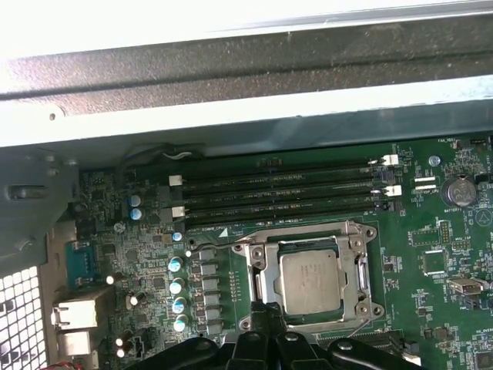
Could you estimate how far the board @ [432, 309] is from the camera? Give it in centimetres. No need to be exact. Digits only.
22
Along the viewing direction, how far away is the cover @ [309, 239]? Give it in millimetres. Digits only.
210
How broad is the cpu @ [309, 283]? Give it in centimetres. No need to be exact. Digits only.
4
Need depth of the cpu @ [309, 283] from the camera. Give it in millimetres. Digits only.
207
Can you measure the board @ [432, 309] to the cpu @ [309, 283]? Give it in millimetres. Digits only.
95
